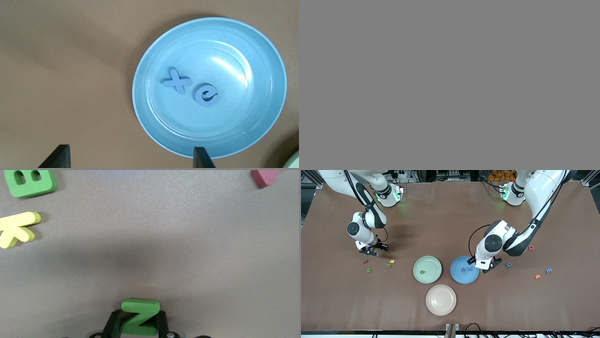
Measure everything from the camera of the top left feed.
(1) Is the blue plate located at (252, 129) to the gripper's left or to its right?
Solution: The blue plate located at (252, 129) is positioned to the gripper's right.
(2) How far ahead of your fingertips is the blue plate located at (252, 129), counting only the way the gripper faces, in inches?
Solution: Ignoring sideways offset, the blue plate located at (252, 129) is ahead of the fingertips along the approach axis by 5 in.
